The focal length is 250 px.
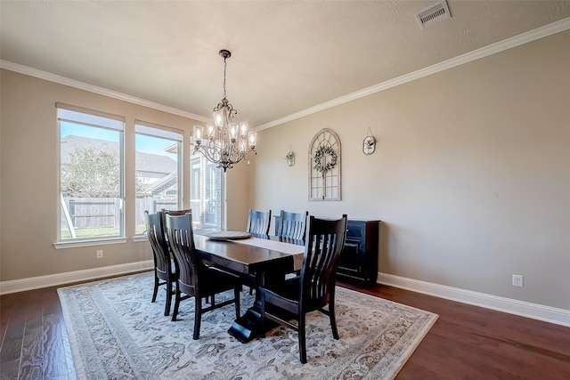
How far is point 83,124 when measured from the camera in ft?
12.1

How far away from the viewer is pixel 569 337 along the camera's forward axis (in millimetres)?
2082

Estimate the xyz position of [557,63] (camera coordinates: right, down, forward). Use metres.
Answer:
(2.55, -1.19, 2.38)

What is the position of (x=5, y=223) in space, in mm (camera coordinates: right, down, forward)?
(-3323, 403, 3021)

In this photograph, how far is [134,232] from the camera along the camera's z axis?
4.01 m

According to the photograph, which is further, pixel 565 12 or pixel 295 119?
pixel 295 119

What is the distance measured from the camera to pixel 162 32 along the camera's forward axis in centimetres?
245

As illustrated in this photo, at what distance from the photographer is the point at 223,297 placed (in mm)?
2955

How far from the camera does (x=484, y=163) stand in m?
2.74

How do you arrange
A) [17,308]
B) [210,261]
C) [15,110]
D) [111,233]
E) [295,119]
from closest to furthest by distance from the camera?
[210,261], [17,308], [15,110], [111,233], [295,119]

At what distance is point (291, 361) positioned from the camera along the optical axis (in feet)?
5.76

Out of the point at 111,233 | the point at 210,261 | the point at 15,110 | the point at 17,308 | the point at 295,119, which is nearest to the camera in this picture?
the point at 210,261

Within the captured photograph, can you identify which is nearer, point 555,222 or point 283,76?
point 555,222

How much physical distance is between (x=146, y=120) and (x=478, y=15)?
4451mm

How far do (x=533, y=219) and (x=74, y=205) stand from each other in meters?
5.49

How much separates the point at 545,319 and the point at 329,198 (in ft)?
8.82

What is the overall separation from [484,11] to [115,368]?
397cm

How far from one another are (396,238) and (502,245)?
3.52ft

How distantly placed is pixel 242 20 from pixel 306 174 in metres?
2.64

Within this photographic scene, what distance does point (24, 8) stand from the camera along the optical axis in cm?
216

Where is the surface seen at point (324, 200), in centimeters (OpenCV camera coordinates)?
(66, 18, 420)

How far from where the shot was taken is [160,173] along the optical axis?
14.5 feet
